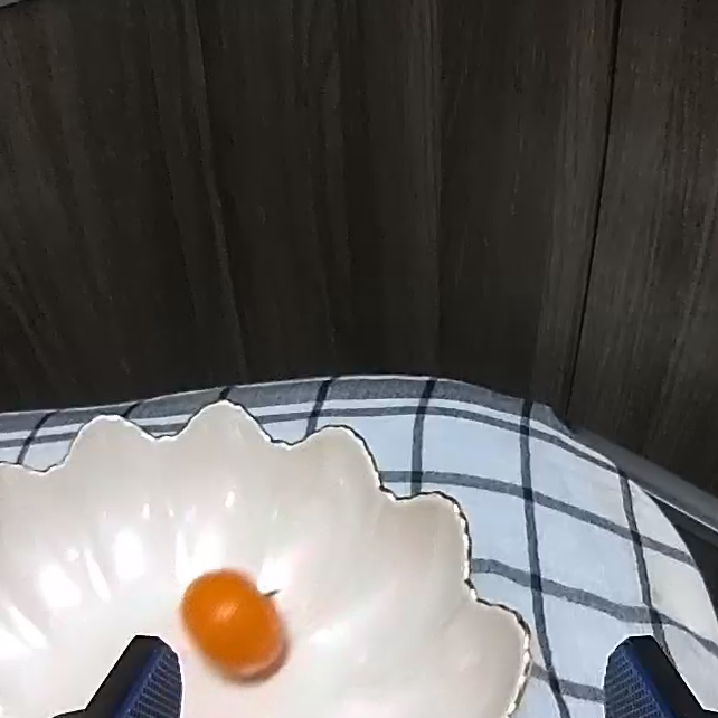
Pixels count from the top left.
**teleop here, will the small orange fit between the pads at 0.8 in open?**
no

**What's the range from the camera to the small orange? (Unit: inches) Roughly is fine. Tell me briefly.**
The small orange sits about 10 in away.

